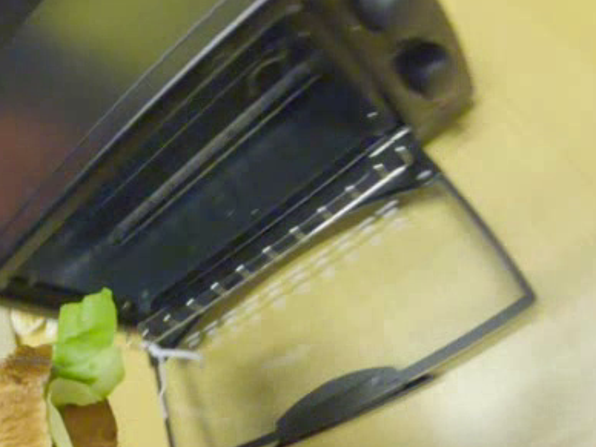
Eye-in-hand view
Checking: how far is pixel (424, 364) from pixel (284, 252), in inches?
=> about 5.1 in
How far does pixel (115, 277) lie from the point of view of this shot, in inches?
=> about 13.1 in
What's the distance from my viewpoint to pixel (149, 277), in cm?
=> about 34.6 cm
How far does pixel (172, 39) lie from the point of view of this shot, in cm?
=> about 23.0 cm
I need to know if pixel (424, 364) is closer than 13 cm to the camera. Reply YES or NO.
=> NO
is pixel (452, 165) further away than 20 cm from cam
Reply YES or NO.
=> YES
